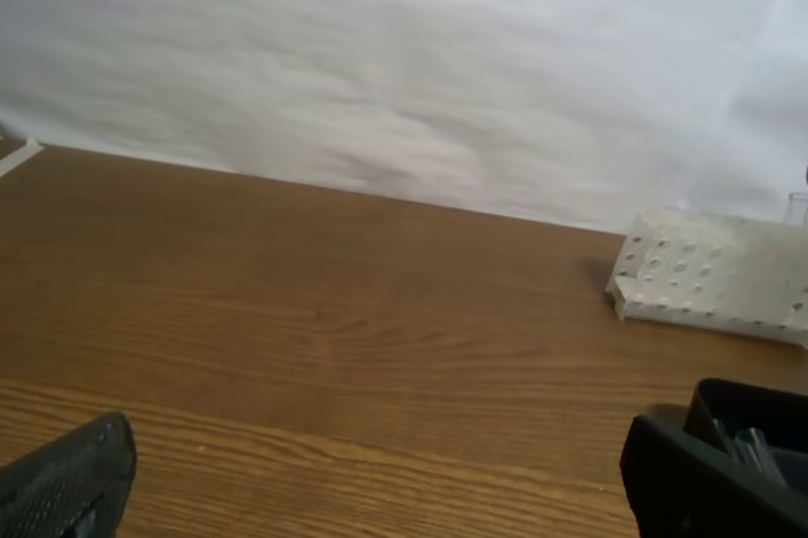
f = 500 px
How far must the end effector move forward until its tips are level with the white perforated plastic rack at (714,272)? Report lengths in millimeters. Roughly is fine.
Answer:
328 millimetres.
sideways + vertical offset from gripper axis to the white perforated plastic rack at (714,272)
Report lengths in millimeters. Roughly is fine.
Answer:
Right by 273 millimetres, down by 128 millimetres.
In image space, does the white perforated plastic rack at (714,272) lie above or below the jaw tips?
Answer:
Above.
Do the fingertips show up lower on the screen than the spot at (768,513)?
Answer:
No.
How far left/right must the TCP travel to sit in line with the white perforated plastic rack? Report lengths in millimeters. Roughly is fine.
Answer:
Right by 273 millimetres.
